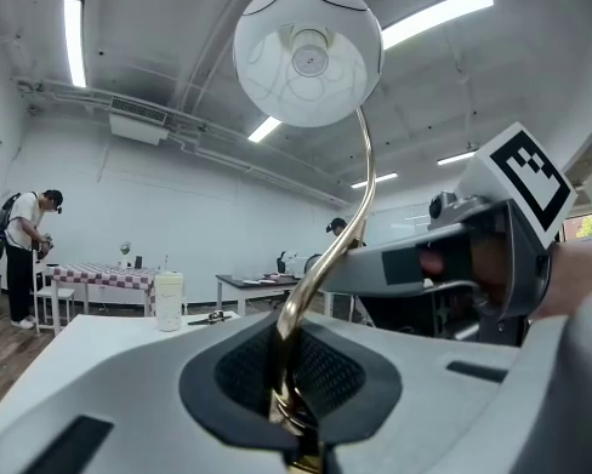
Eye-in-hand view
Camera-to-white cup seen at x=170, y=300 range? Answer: 0.47 m.
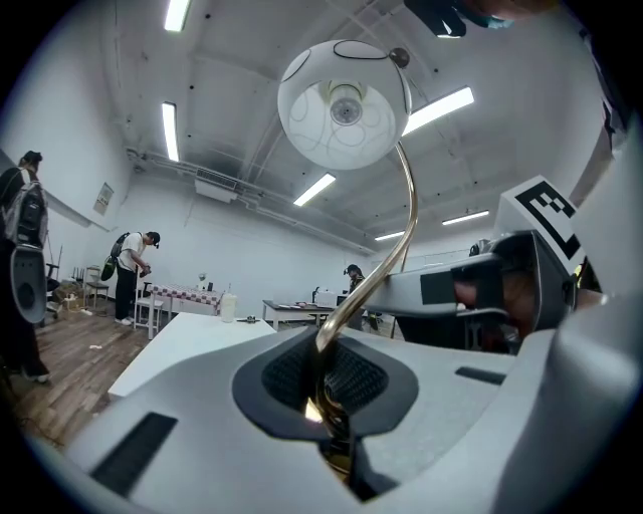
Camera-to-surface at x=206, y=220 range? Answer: 3.05 m.
